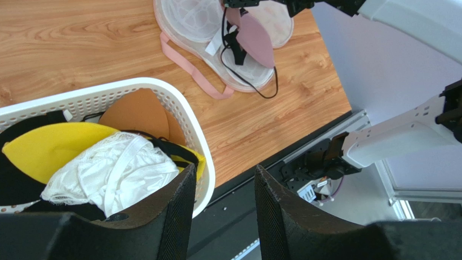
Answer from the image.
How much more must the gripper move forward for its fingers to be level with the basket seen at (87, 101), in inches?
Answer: 7.8
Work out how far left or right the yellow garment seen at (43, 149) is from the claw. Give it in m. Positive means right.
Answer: -0.251
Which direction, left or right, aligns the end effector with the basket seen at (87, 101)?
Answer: left
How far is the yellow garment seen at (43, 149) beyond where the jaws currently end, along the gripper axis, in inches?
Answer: 4.7
